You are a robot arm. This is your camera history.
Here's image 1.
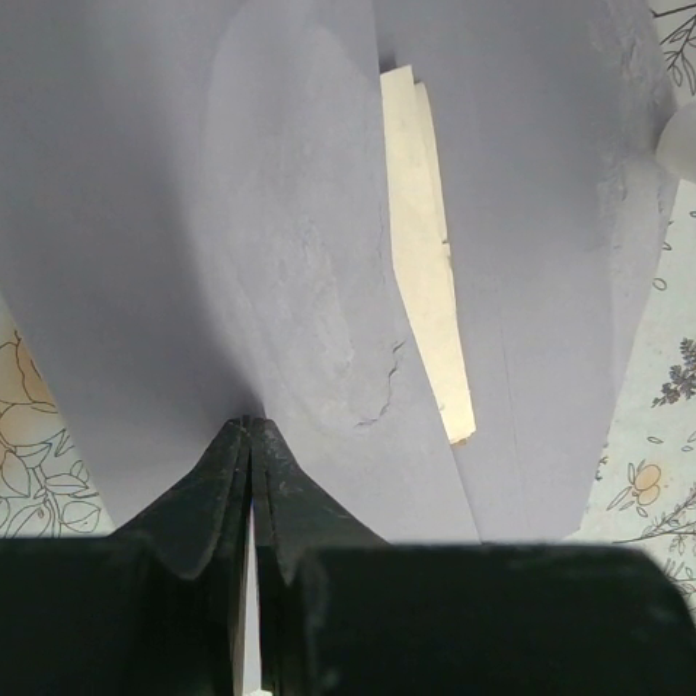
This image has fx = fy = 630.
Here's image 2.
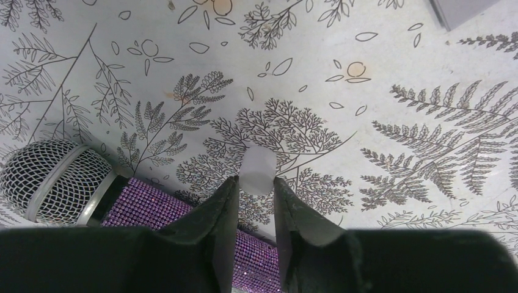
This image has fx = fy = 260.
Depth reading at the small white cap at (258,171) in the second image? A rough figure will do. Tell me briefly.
About 14 centimetres.
